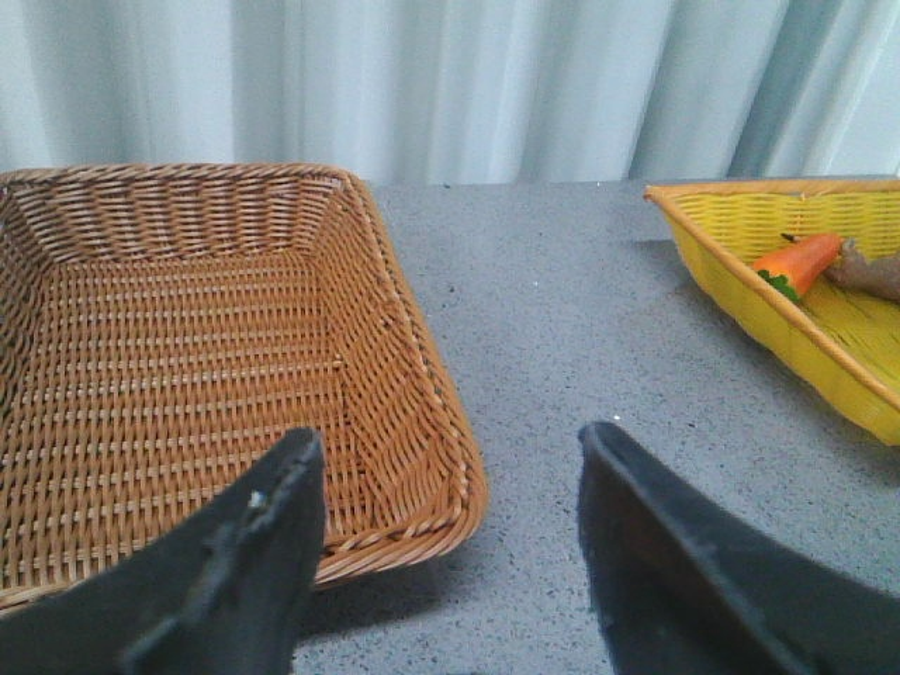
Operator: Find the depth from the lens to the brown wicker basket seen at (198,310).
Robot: About 43 centimetres.
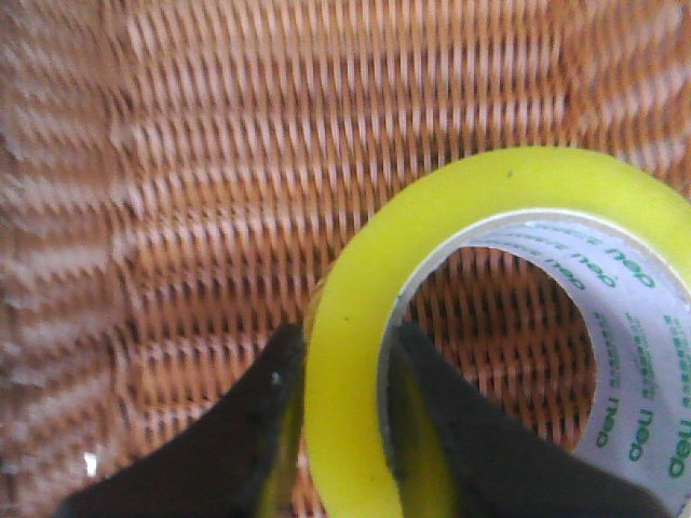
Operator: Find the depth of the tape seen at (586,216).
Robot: About 12 centimetres.
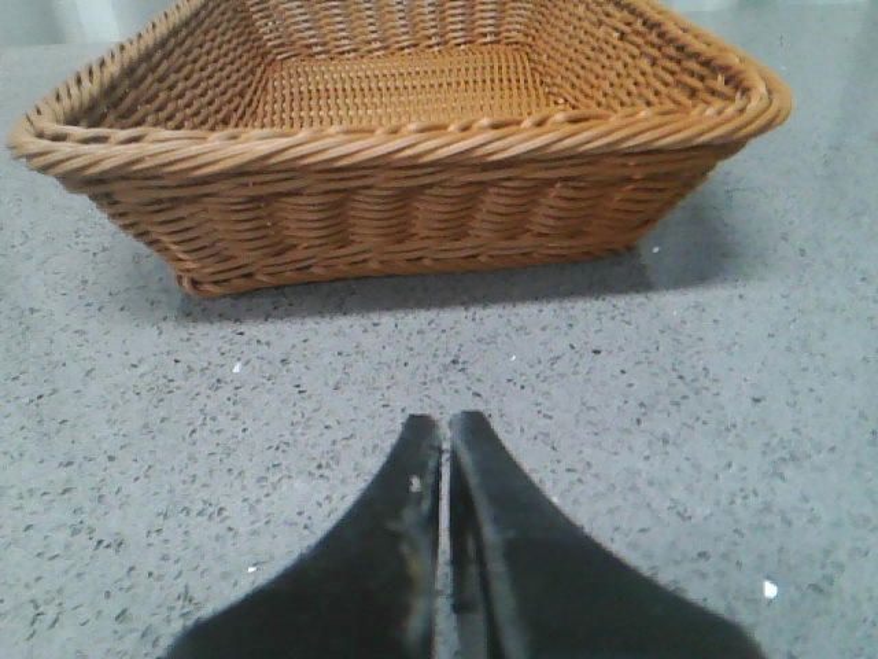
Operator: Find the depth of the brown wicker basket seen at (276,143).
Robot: About 19 centimetres.
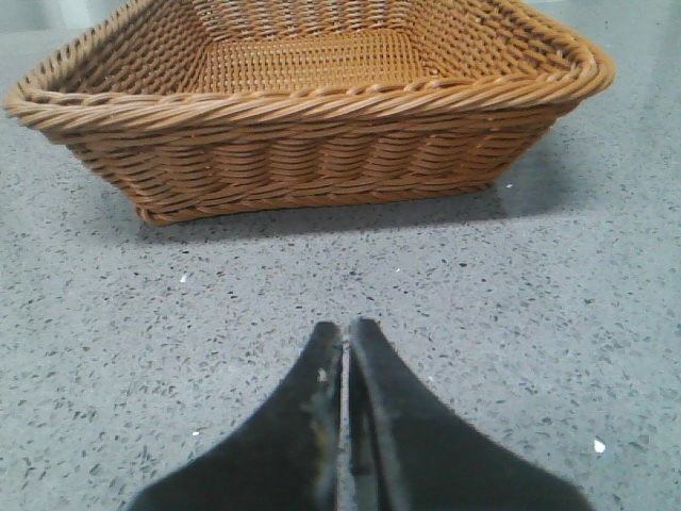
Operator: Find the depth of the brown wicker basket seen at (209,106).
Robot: About 18 centimetres.
